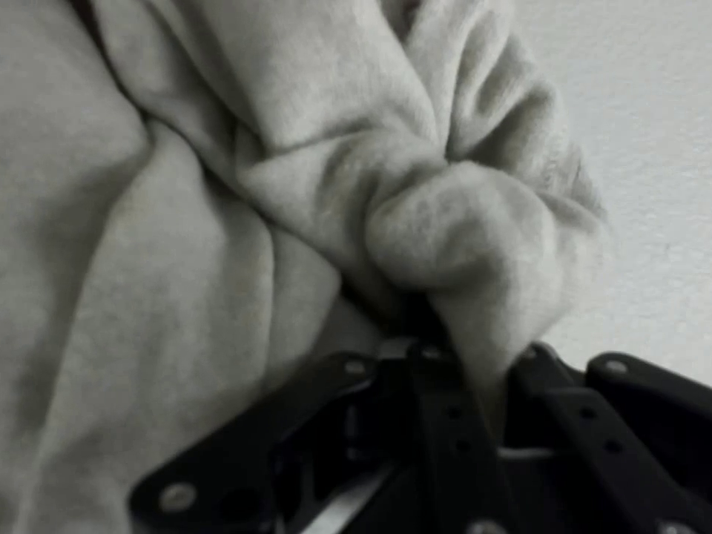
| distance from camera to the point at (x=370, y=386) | 4.6 inches |
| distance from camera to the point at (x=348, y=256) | 5.8 inches |
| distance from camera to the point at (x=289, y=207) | 5.7 inches |
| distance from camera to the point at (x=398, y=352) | 5.5 inches |
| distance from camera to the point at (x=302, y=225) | 5.8 inches |
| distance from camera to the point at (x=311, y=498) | 4.2 inches |
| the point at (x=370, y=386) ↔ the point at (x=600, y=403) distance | 1.8 inches |
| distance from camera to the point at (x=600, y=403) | 4.0 inches |
